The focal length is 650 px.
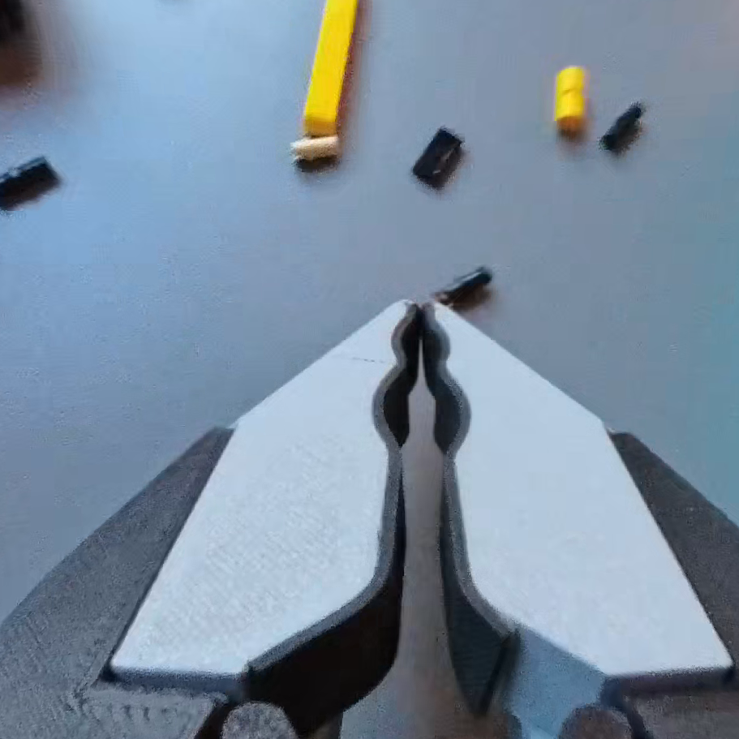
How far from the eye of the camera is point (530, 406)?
10.0 cm

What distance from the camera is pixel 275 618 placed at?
0.230 ft

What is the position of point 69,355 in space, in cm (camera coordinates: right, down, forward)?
(-7.0, -0.3, 16.2)

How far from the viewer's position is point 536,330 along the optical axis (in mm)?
173

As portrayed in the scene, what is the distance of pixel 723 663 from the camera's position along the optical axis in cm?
6.2

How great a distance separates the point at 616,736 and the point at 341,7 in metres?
0.19

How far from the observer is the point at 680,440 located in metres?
0.17

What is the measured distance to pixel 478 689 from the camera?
0.248 feet

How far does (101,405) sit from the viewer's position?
0.525 ft

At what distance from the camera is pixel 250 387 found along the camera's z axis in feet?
0.54

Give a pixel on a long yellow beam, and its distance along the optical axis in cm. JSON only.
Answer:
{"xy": [335, 49], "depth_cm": 18.0}

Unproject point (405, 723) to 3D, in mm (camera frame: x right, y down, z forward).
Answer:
(9, 80, 146)

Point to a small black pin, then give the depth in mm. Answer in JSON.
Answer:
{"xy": [463, 285], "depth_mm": 171}
